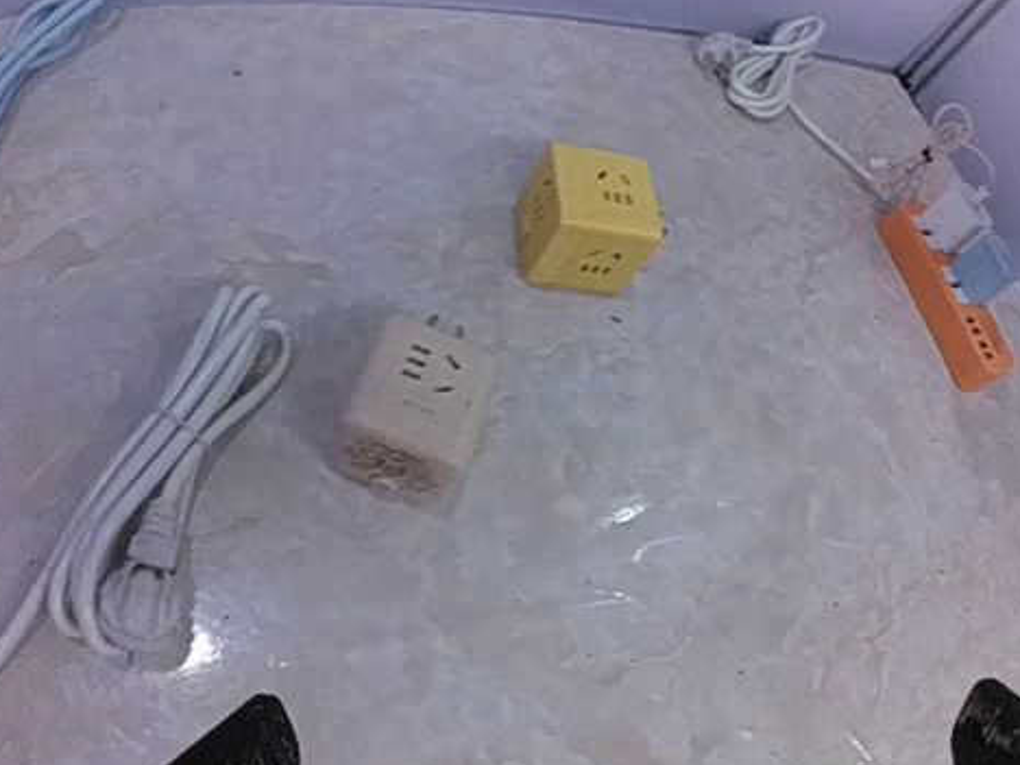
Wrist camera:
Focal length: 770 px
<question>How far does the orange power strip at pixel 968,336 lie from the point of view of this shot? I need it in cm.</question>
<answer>54.5 cm.</answer>
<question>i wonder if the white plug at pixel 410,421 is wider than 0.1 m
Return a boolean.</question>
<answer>False</answer>
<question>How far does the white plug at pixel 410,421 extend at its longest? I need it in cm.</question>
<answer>7.6 cm.</answer>
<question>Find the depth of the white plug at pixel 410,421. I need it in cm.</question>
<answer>29.5 cm.</answer>
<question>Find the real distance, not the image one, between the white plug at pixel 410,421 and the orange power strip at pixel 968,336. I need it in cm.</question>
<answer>43.1 cm.</answer>
